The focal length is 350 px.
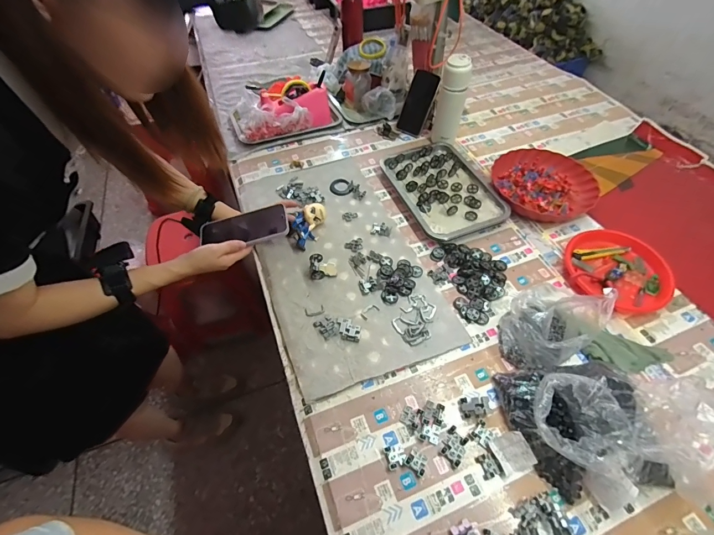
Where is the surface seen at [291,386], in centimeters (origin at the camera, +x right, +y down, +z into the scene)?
(-11.0, 20.0, 59.1)

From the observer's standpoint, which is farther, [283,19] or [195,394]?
[283,19]

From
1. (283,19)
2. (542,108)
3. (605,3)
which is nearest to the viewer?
(542,108)

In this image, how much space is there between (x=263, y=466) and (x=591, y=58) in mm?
2617

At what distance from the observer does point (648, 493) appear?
1.633 feet

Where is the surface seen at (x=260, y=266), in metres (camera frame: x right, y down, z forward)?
(-0.203, -0.003, 0.744)

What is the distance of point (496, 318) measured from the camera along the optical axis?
66.3 centimetres

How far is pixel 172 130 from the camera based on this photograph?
579 millimetres

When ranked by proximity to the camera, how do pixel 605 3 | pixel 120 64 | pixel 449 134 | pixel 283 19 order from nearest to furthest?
1. pixel 120 64
2. pixel 449 134
3. pixel 283 19
4. pixel 605 3

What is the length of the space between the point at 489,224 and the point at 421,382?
1.293 feet

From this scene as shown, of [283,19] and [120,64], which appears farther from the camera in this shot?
[283,19]

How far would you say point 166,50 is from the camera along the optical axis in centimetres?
41.7

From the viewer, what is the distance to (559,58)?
206.3 cm

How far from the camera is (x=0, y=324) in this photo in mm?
441

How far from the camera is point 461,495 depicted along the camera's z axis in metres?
0.495

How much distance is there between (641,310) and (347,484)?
623 millimetres

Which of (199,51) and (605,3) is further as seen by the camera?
(605,3)

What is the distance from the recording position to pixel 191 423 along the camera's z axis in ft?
3.849

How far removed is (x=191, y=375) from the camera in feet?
3.961

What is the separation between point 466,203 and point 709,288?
52.0cm

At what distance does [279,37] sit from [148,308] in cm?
117.5

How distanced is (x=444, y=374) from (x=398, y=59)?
860 mm

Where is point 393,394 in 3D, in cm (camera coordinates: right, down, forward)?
(6.1, 20.9, 57.9)
